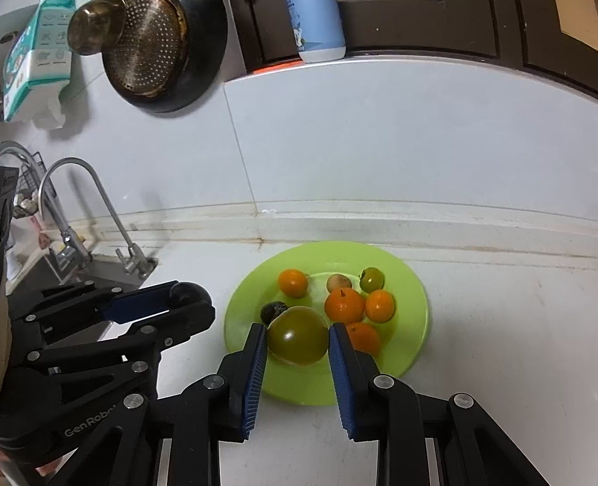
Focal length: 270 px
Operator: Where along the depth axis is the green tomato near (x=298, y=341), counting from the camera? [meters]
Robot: 0.106 m.
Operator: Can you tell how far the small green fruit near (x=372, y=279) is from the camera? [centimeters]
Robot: 28.5 cm.
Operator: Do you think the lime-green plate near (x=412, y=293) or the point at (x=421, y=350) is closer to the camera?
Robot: The point at (x=421, y=350).
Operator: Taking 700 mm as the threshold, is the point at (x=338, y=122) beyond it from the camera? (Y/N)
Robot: N.
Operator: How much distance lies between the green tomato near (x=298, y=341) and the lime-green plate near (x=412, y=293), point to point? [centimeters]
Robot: 20.2 cm.
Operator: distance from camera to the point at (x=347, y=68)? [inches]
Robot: 10.0 in.
